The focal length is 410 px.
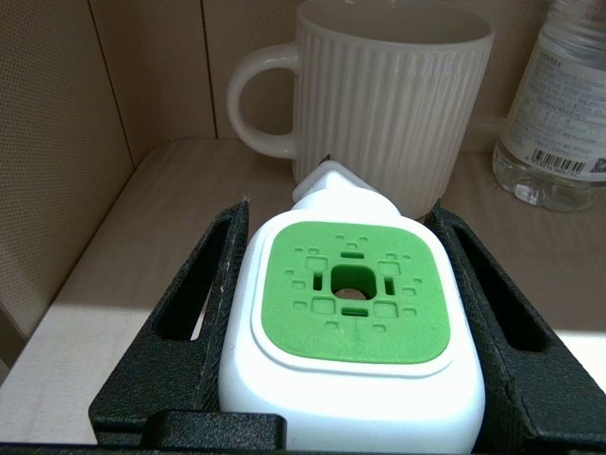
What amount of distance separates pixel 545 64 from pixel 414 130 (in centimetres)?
8.1

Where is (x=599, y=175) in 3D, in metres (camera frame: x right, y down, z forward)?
(0.150, -0.026, 0.207)

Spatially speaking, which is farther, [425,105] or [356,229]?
[425,105]

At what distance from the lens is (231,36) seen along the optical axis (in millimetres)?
220

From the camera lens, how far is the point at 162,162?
0.246 metres

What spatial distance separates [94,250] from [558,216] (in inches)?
9.64

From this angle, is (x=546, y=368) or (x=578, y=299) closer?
(x=546, y=368)

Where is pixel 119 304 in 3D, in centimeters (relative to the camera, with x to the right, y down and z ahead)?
(-7.8, 3.3, 17.4)

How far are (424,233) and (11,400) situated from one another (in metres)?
0.150

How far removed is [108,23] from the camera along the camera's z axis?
0.199 meters

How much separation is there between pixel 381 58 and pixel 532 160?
11.2cm

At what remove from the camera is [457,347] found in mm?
70

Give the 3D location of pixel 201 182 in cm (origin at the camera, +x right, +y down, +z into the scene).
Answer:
(-5.8, -2.5, 23.5)

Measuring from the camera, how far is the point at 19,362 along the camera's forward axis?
0.151 metres

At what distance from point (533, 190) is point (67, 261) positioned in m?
0.238

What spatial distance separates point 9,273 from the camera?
14.5cm

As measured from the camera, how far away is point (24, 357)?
0.501 feet

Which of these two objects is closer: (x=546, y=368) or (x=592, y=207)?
(x=546, y=368)

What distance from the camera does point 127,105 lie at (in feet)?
0.752

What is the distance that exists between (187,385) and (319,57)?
138 millimetres

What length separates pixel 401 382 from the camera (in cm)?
6.6

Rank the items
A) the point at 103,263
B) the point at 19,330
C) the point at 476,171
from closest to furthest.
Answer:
the point at 19,330
the point at 103,263
the point at 476,171

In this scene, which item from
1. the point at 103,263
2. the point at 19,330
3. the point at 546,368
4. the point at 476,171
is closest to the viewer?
the point at 546,368
